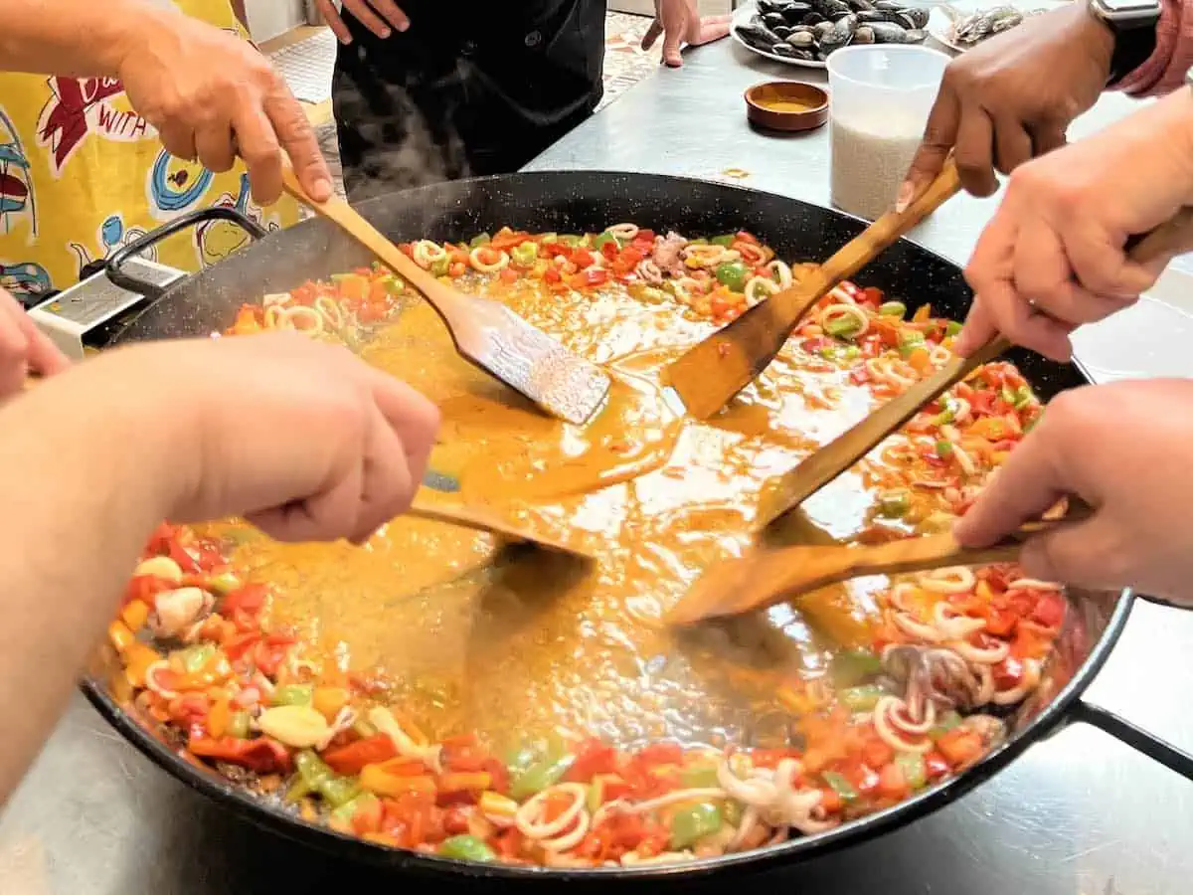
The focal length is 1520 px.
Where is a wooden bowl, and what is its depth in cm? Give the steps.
Position in the image: (786, 105)
Edge pixels: (746, 103), (827, 107)
Size in the image = √((827 - 746)² + (107 - 103)²) = 81 px
Real size ≈ 7.7 cm
Depth = focal length · real size / size in the image = 1520 · 7.7 / 81 = 144.5 cm
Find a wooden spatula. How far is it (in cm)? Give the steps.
Position in the image: (839, 567)
Edge pixels: (674, 607), (1090, 513)
Size in the image = √((1090 - 674)² + (607 - 513)²) = 426 px
Real size ≈ 23.3 cm
Depth = focal length · real size / size in the image = 1520 · 23.3 / 426 = 83.1 cm
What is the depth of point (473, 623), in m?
0.901
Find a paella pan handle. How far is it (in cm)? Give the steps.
Position in the image: (169, 232)
Edge pixels: (107, 276), (239, 211)
Size in the image = √((239 - 107)² + (276 - 211)²) = 147 px
Real size ≈ 10.1 cm
Depth = focal length · real size / size in the image = 1520 · 10.1 / 147 = 104.4 cm
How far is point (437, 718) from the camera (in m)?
0.858
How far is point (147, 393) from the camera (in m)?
0.600
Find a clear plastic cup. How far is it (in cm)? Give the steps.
Position in the image: (878, 119)
Edge pixels: (854, 214), (896, 44)
Size in the image = √((896 - 854)² + (214 - 44)²) = 175 px
Real size ≈ 14.4 cm
Depth = focal length · real size / size in the image = 1520 · 14.4 / 175 = 125.1 cm
